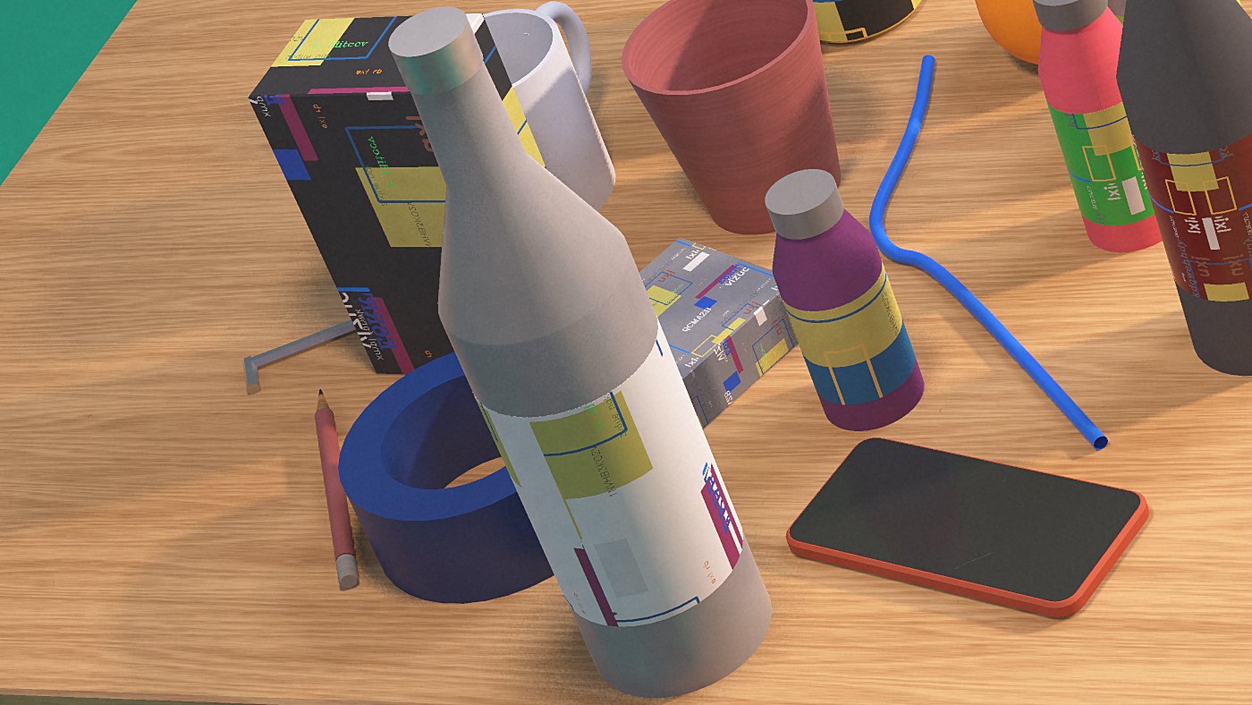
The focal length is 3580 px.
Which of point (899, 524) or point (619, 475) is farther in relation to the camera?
point (899, 524)

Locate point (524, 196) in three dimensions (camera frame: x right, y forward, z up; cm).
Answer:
(-3.7, 130.6, 5.7)

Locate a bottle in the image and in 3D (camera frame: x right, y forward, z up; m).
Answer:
[1094,123], at (0.198, 1.510, 0.097)

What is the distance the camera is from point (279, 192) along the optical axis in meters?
1.81

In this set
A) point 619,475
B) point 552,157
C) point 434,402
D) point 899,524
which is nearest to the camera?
point 619,475

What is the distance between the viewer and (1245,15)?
138.9cm

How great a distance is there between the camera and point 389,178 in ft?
5.14

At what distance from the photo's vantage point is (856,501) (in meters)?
1.47

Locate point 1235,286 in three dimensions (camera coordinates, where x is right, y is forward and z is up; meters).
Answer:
(0.244, 1.433, 0.026)

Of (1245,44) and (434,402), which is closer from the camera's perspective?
(1245,44)

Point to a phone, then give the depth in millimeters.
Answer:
(968, 526), 1432 millimeters

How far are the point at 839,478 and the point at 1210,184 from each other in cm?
20.0

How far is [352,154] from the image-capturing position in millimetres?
1567

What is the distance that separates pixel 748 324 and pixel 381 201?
17.3cm

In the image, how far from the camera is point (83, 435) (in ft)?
5.58

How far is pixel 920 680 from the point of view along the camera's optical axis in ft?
4.54

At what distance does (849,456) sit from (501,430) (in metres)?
0.20

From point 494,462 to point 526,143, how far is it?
143mm

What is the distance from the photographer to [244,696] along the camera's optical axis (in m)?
1.51
